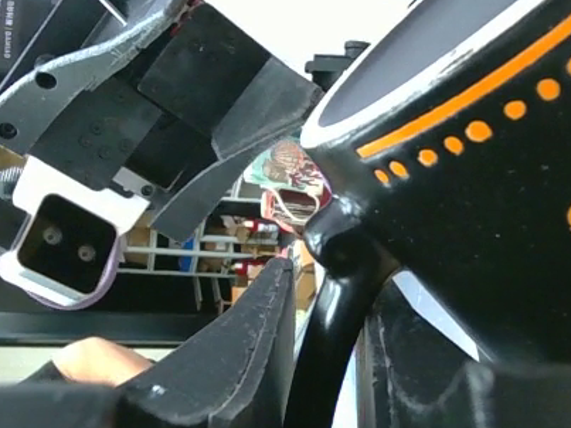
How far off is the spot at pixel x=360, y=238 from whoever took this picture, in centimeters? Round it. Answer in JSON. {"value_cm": 10}
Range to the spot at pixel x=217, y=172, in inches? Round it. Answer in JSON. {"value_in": 11}
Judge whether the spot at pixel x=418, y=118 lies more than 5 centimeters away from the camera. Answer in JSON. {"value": true}
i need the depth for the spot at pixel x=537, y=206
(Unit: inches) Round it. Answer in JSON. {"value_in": 3}
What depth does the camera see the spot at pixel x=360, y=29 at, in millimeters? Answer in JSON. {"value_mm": 886}
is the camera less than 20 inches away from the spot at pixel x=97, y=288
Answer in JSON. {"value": true}
